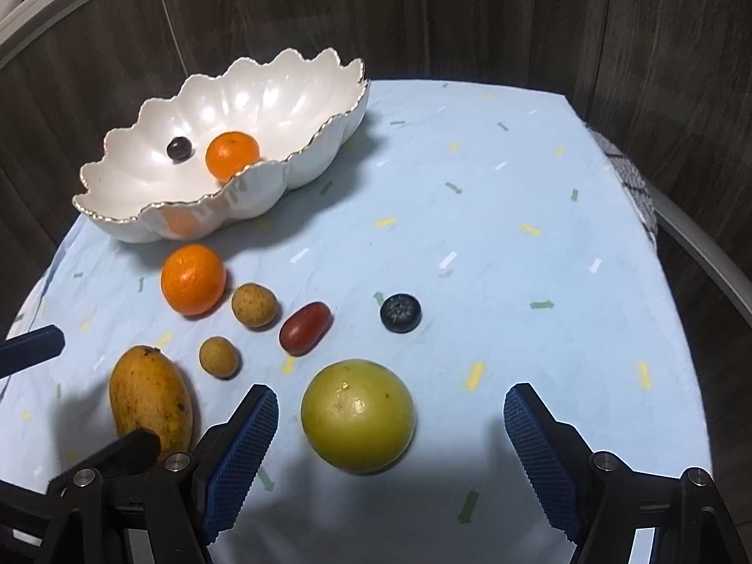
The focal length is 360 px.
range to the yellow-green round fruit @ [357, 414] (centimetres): 12.4
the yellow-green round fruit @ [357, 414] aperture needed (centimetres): 4.6
